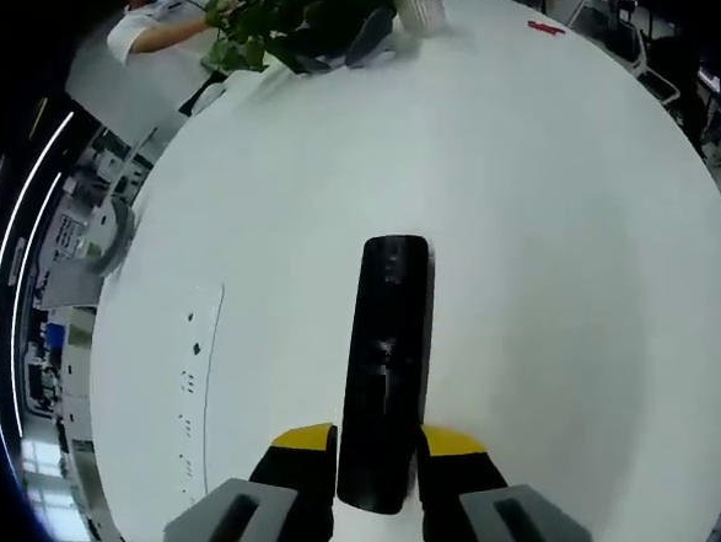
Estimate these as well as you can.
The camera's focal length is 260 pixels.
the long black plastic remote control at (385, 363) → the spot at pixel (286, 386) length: 3.1 in
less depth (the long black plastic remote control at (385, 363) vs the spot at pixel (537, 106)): the long black plastic remote control at (385, 363)
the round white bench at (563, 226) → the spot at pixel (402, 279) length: 4.6 in
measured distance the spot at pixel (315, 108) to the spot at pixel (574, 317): 13.3 in
